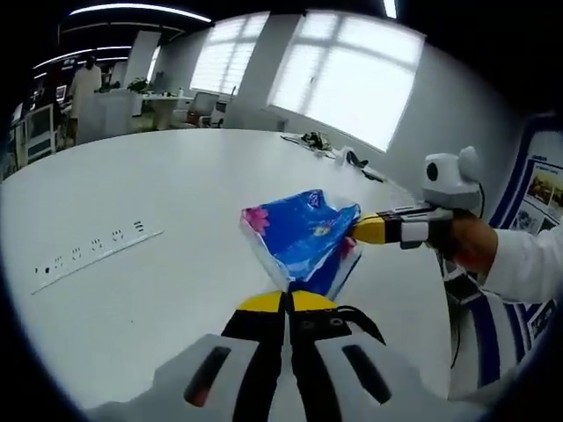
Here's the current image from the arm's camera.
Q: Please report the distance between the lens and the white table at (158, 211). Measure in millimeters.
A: Roughly 268 millimeters from the viewpoint.
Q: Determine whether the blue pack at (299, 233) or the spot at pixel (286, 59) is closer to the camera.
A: The blue pack at (299, 233) is closer.
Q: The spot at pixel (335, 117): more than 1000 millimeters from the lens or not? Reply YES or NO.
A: YES
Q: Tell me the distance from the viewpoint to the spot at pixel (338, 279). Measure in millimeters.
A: Around 155 millimeters.
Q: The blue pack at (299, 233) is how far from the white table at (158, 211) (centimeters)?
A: 26.1 centimeters
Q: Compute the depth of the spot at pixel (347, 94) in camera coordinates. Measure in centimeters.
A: 181.5 centimeters or so.
